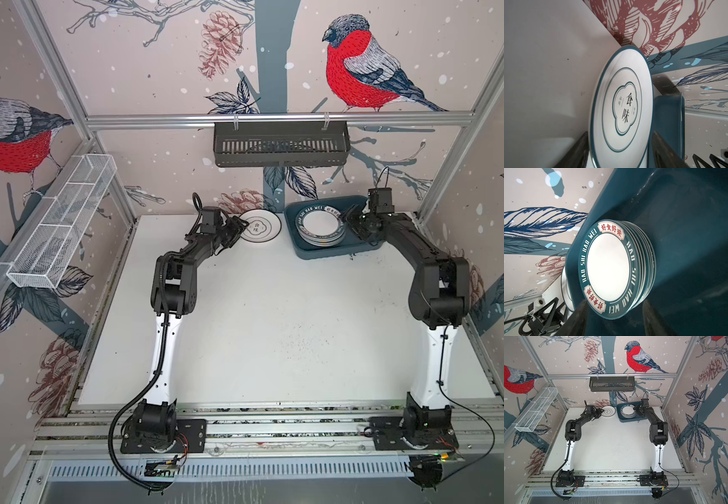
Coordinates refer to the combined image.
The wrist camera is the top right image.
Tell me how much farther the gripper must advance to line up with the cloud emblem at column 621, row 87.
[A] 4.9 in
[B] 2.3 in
B
